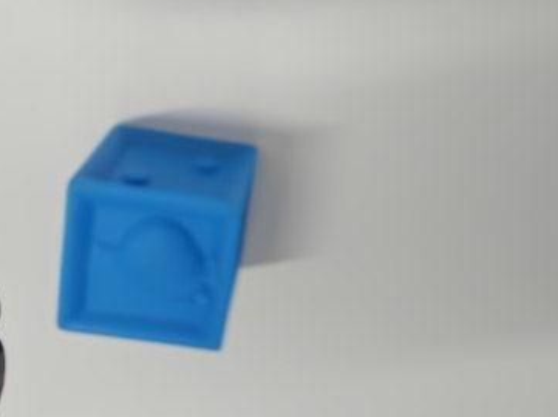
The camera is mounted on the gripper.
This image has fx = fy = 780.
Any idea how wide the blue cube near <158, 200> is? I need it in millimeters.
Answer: 55 millimeters
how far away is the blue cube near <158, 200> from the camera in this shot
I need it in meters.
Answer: 0.245 meters
